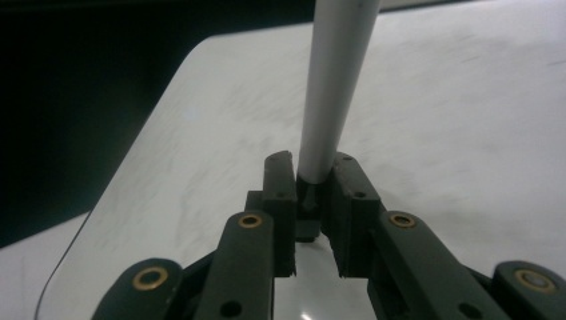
direct distance pixel (505, 236)–pixel (187, 259) (inches): 5.8
distance between pixel (382, 234) and pixel (68, 288) (inches): 10.7
camera range to pixel (54, 55) (inches): 11.8
closer to viewer pixel (211, 120) vs pixel (357, 291): pixel (357, 291)
pixel (382, 234) z-depth (inches): 2.7
